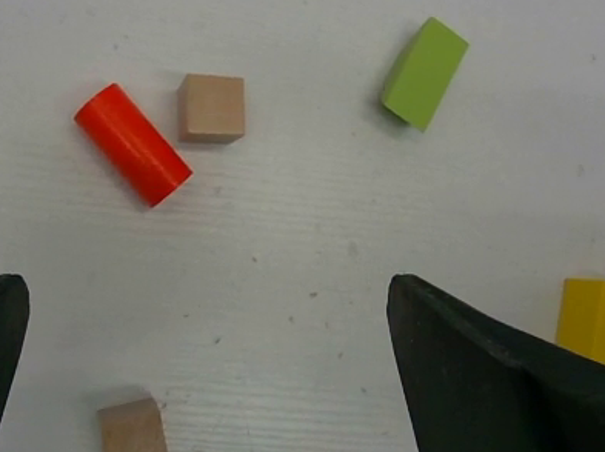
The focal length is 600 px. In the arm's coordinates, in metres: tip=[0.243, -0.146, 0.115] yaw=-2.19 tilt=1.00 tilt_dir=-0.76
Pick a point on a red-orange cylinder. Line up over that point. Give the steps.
Red-orange cylinder: pixel (110, 117)
Going straight down, the gripper lands at: (150, 312)
Offset right in the image ≈ -0.021 m
Offset up in the image ≈ 0.077 m
Image right, in the arm's axes = (cos(yaw), sin(yaw)) = (cos(-2.19), sin(-2.19)) = (-0.580, -0.814)
Image up, in the arm's axes = (-sin(yaw), cos(yaw)) = (0.814, -0.580)
Move = offset right × image right + offset up × image up = -0.021 × (-0.580, -0.814) + 0.077 × (0.814, -0.580) = (0.075, -0.028) m
Goal = tip + move = (0.243, -0.146) + (0.075, -0.028) = (0.318, -0.174) m
Length of the move = √(0.075² + (-0.028)²) = 0.080 m
Lined up already (within 0.02 m)? 0.080 ≥ 0.02, so no
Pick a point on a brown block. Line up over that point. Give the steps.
Brown block: pixel (134, 443)
Going straight down, the gripper lands at: (150, 312)
Offset right in the image ≈ -0.007 m
Offset up in the image ≈ -0.050 m
Image right, in the arm's axes = (cos(yaw), sin(yaw)) = (cos(-2.19), sin(-2.19)) = (-0.580, -0.814)
Image up, in the arm's axes = (-sin(yaw), cos(yaw)) = (0.814, -0.580)
Move = offset right × image right + offset up × image up = -0.007 × (-0.580, -0.814) + (-0.050) × (0.814, -0.580) = (-0.037, 0.035) m
Goal = tip + move = (0.243, -0.146) + (-0.037, 0.035) = (0.206, -0.111) m
Length of the move = √((-0.037)² + 0.035²) = 0.051 m
Lined up already (within 0.02 m)? 0.051 ≥ 0.02, so no
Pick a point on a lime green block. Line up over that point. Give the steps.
Lime green block: pixel (417, 82)
Going straight down, the gripper lands at: (150, 312)
Offset right in the image ≈ 0.121 m
Offset up in the image ≈ 0.109 m
Image right, in the arm's axes = (cos(yaw), sin(yaw)) = (cos(-2.19), sin(-2.19)) = (-0.580, -0.814)
Image up, in the arm's axes = (-sin(yaw), cos(yaw)) = (0.814, -0.580)
Move = offset right × image right + offset up × image up = 0.121 × (-0.580, -0.814) + 0.109 × (0.814, -0.580) = (0.019, -0.162) m
Goal = tip + move = (0.243, -0.146) + (0.019, -0.162) = (0.262, -0.308) m
Length of the move = √(0.019² + (-0.162)²) = 0.163 m
Lined up already (within 0.02 m)? 0.163 ≥ 0.02, so no
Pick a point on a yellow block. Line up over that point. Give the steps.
Yellow block: pixel (599, 309)
Going straight down, the gripper lands at: (150, 312)
Offset right in the image ≈ 0.219 m
Offset up in the image ≈ 0.001 m
Image right, in the arm's axes = (cos(yaw), sin(yaw)) = (cos(-2.19), sin(-2.19)) = (-0.580, -0.814)
Image up, in the arm's axes = (-sin(yaw), cos(yaw)) = (0.814, -0.580)
Move = offset right × image right + offset up × image up = 0.219 × (-0.580, -0.814) + 0.001 × (0.814, -0.580) = (-0.126, -0.179) m
Goal = tip + move = (0.243, -0.146) + (-0.126, -0.179) = (0.117, -0.325) m
Length of the move = √((-0.126)² + (-0.179)²) = 0.219 m
Lined up already (within 0.02 m)? 0.219 ≥ 0.02, so no
